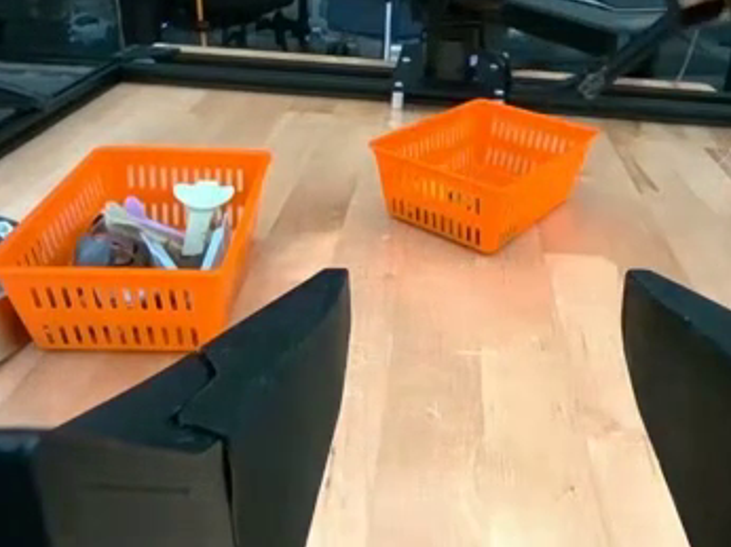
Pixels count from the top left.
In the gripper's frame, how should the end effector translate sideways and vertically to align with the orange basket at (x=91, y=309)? 170 mm left, then 116 mm down
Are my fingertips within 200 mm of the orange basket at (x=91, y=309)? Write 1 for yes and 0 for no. 0
